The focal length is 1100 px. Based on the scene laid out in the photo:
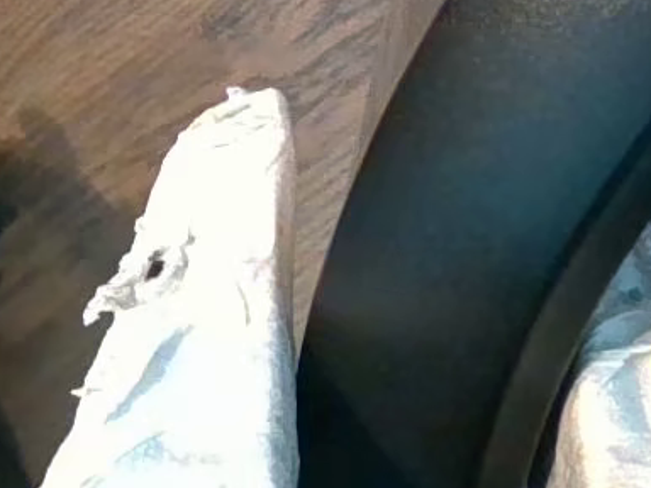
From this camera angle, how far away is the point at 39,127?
0.443 metres

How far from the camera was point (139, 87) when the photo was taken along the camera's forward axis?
1.415ft

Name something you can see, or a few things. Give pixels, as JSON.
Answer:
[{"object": "steel bin", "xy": [570, 55]}]

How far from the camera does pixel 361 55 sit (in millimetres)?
416

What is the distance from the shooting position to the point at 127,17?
1.379 ft

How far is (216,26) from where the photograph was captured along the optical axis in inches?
16.44
